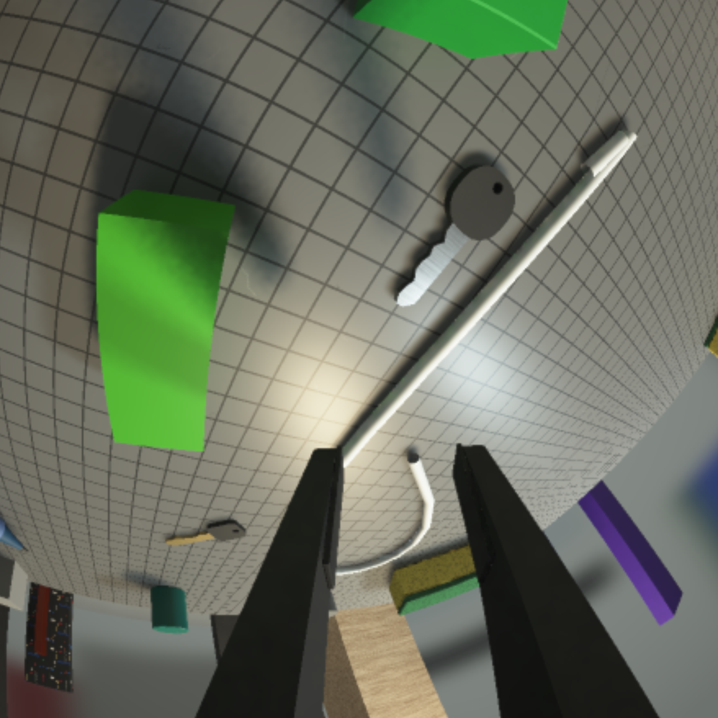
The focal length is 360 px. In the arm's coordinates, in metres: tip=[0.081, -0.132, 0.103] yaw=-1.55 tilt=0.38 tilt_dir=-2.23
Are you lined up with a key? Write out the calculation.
Key: pixel (465, 221)
Going straight down, the gripper lands at: (357, 365)
Gap right in the picture ≈ 0.035 m
Gap up in the picture ≈ 0.050 m
Picture right, in the arm's axes = (cos(yaw), sin(yaw)) = (cos(-1.55), sin(-1.55)) = (0.021, -1.000)
Picture up, in the arm's axes = (-sin(yaw), cos(yaw)) = (1.000, 0.021)
Move = gap right × picture right + gap up × picture up = 0.035 × (0.021, -1.000) + 0.050 × (1.000, 0.021) = (0.051, -0.034) m
Goal = tip + move = (0.081, -0.132) + (0.051, -0.034) = (0.132, -0.166) m
Distance to move = √(0.051² + (-0.034)²) = 0.061 m
Lined up (within 0.02 m)? 0.061 ≥ 0.02, so no
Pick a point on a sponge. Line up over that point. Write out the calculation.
Sponge: pixel (434, 579)
Going straight down, the gripper lands at: (357, 365)
Gap right in the picture ≈ 0.055 m
Gap up in the picture ≈ -0.251 m
Picture right, in the arm's axes = (cos(yaw), sin(yaw)) = (cos(-1.55), sin(-1.55)) = (0.021, -1.000)
Picture up, in the arm's axes = (-sin(yaw), cos(yaw)) = (1.000, 0.021)
Move = gap right × picture right + gap up × picture up = 0.055 × (0.021, -1.000) + (-0.251) × (1.000, 0.021) = (-0.250, -0.060) m
Goal = tip + move = (0.081, -0.132) + (-0.250, -0.060) = (-0.169, -0.192) m
Distance to move = √((-0.250)² + (-0.060)²) = 0.257 m
Lined up before moving (within 0.02 m)? 0.257 ≥ 0.02, so no
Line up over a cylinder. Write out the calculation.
Cylinder: pixel (169, 609)
Going straight down, the gripper lands at: (357, 365)
Gap right in the picture ≈ -0.160 m
Gap up in the picture ≈ -0.185 m
Picture right, in the arm's axes = (cos(yaw), sin(yaw)) = (cos(-1.55), sin(-1.55)) = (0.021, -1.000)
Picture up, in the arm's axes = (-sin(yaw), cos(yaw)) = (1.000, 0.021)
Move = gap right × picture right + gap up × picture up = -0.160 × (0.021, -1.000) + (-0.185) × (1.000, 0.021) = (-0.188, 0.156) m
Goal = tip + move = (0.081, -0.132) + (-0.188, 0.156) = (-0.107, 0.024) m
Distance to move = √((-0.188)² + 0.156²) = 0.244 m
Lined up before moving (within 0.02 m)? 0.244 ≥ 0.02, so no
